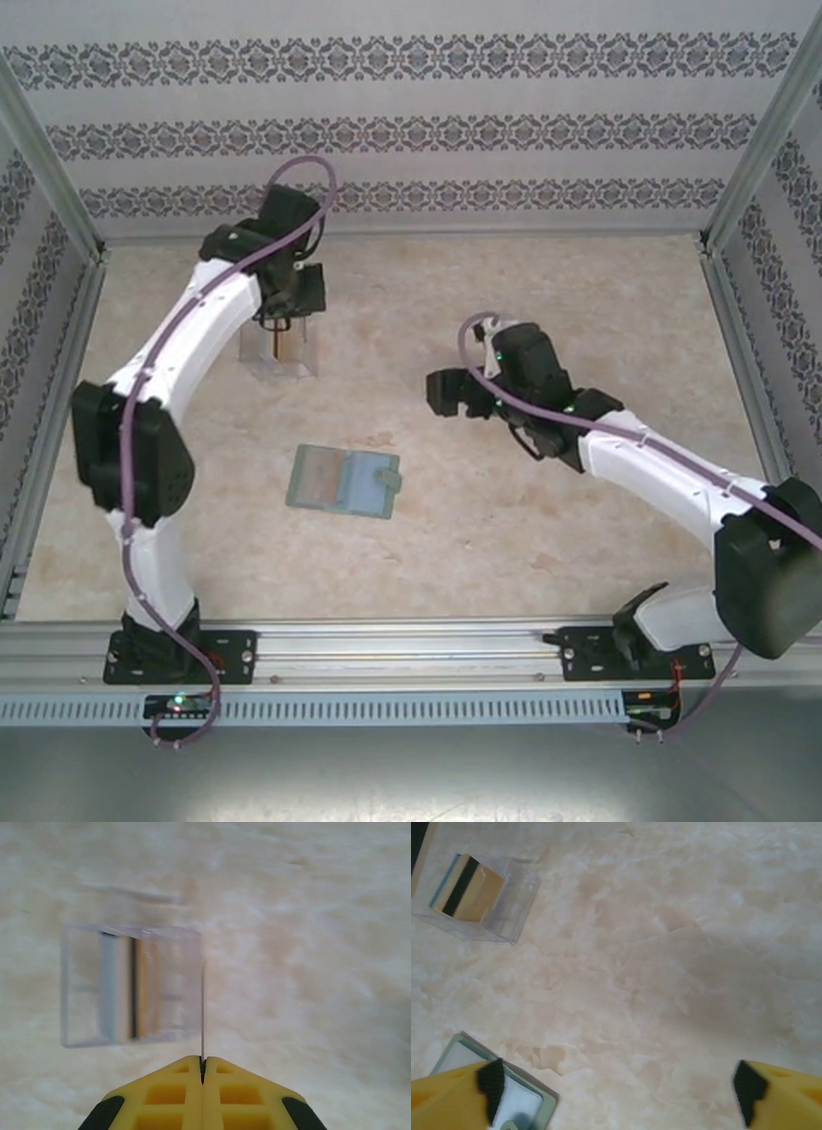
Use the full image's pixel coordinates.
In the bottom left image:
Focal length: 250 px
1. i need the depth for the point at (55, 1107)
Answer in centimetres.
26.1 centimetres
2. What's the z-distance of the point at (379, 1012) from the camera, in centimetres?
27.7 centimetres
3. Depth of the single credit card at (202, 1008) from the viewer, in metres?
0.270 metres
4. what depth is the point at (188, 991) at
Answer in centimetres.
27.1 centimetres
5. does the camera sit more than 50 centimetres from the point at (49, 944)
no
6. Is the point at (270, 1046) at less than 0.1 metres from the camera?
no
